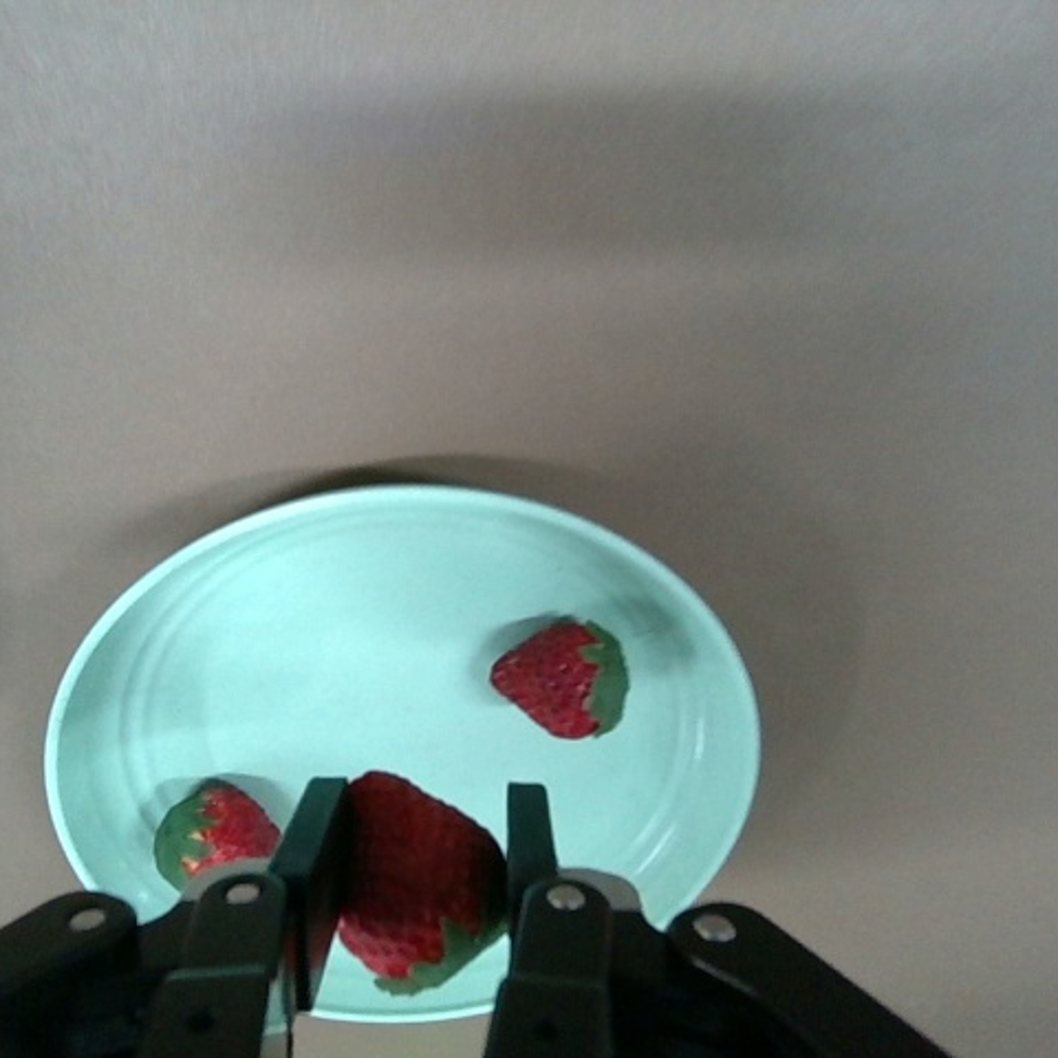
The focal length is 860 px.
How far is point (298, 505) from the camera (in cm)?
20.1
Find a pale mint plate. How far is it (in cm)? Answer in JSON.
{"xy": [327, 633], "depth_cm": 24.1}
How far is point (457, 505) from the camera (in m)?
0.21
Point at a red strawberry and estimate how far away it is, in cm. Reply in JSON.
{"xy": [567, 673], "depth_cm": 23.0}
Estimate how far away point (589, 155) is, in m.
0.19
